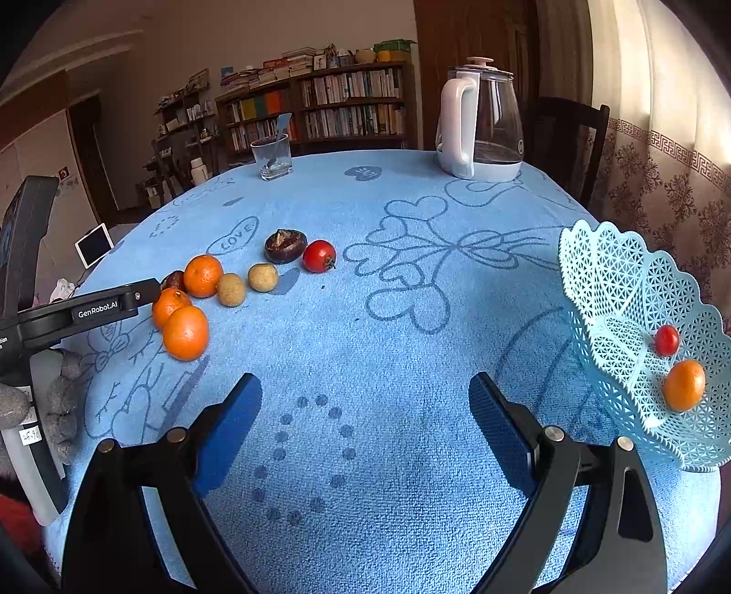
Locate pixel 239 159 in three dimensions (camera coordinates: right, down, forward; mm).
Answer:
(-1147, -1258, 2171)

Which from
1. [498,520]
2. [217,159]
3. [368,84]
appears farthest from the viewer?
[217,159]

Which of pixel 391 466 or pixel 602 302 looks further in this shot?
pixel 602 302

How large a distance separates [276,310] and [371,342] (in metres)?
0.084

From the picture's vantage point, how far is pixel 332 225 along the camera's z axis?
303 millimetres

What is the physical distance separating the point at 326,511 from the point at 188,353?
0.463 ft

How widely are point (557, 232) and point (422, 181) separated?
203 mm

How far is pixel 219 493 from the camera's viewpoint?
0.105 m

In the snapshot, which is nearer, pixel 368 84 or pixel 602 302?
pixel 602 302

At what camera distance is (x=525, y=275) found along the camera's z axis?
21.8 centimetres

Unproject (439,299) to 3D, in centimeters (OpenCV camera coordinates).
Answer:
(5.5, 0.2, 20.5)

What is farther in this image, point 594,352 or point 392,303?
point 392,303

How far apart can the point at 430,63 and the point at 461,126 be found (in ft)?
5.635

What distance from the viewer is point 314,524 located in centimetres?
9.6

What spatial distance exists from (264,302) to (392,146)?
1.871 m

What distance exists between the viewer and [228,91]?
1.683m

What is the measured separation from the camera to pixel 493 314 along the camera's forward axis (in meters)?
0.189

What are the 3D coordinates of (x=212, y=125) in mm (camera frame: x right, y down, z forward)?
(-1526, -1731, 2137)

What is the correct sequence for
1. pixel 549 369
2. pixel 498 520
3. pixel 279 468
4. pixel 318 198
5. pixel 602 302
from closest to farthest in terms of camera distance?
pixel 498 520, pixel 279 468, pixel 549 369, pixel 602 302, pixel 318 198

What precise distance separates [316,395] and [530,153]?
4.995 feet

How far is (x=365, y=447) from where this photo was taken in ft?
0.425

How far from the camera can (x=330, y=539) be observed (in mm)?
90

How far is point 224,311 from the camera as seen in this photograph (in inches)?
8.59
